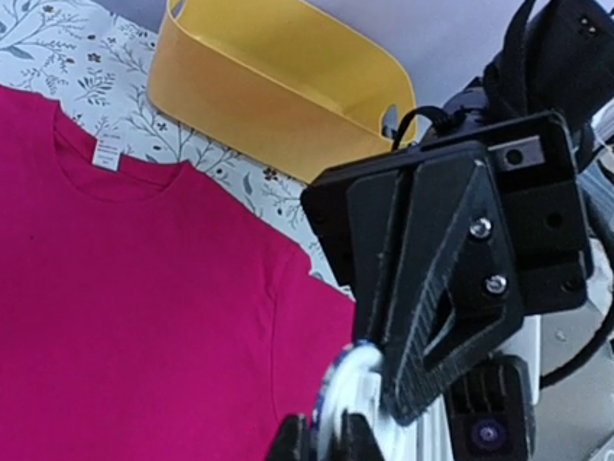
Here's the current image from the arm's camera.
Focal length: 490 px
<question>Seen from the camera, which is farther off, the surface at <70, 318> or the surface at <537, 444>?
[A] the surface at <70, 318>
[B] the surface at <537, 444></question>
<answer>B</answer>
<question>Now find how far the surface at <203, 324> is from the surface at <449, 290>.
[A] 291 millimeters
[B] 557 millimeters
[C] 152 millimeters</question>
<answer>A</answer>
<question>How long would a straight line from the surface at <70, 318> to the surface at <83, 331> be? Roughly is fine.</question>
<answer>14 millimeters</answer>
